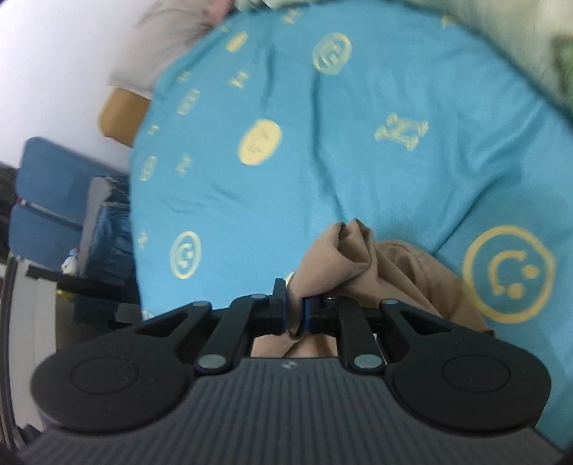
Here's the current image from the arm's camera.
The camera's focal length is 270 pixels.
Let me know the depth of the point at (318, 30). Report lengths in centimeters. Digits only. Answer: 35.4
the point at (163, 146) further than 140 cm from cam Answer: No.
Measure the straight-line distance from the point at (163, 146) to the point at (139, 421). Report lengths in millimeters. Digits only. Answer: 647
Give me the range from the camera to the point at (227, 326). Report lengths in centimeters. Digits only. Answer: 7.4
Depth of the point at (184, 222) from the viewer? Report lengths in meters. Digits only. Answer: 0.396
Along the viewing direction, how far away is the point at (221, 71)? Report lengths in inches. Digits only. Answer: 20.2
